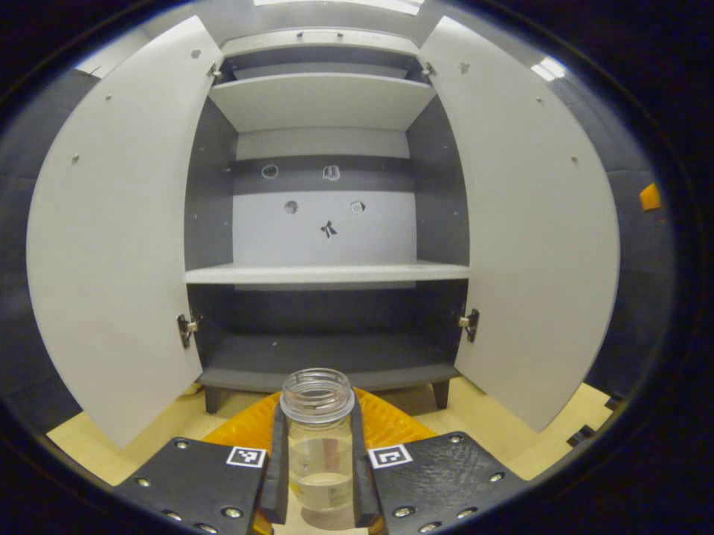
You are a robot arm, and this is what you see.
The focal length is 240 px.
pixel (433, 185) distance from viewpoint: 20.2 in
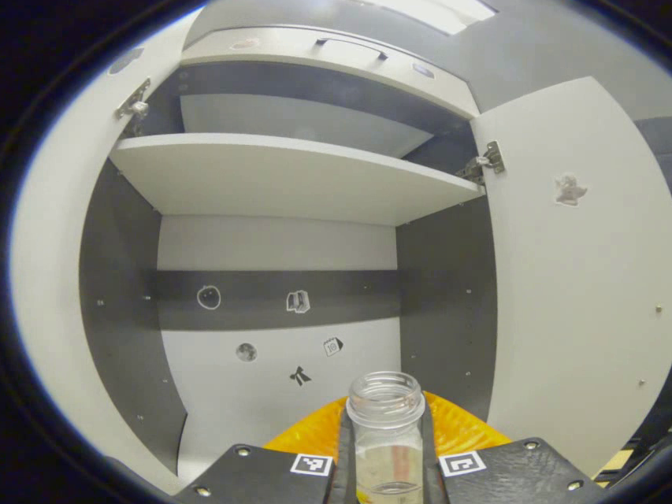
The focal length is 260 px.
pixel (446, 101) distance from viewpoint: 12.4 in
